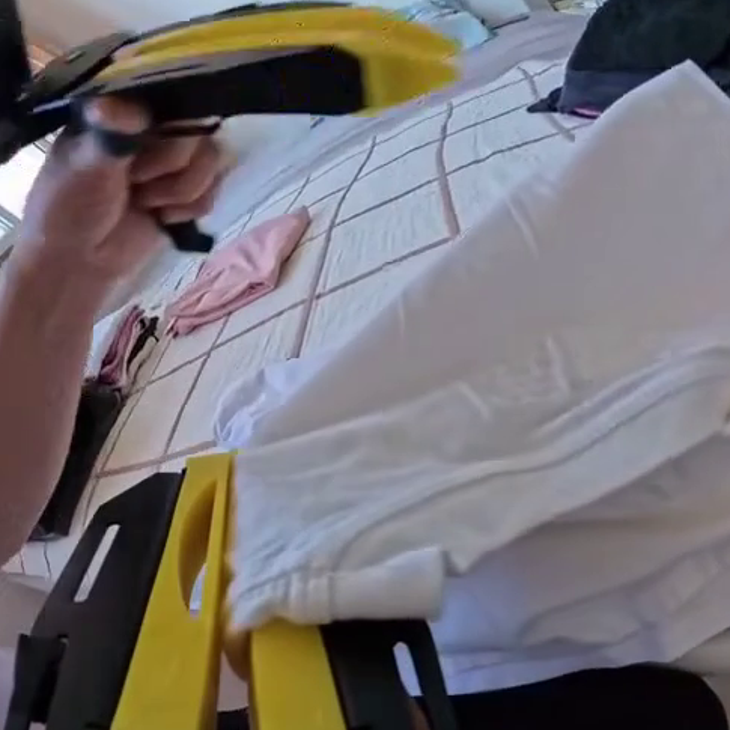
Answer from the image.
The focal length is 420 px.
Q1. Compute the norm of the vector from pixel column 327, row 700 to pixel column 91, row 669. (in centimetres) Digits only.
A1. 4.1

Q2. distance camera pixel column 327, row 700
(in centimetres) Digits only.
A2. 5.3

Q3. I need to know if pixel column 2, row 599 is closer than 200 centimeters to the camera. (Y/N)
A3. Y

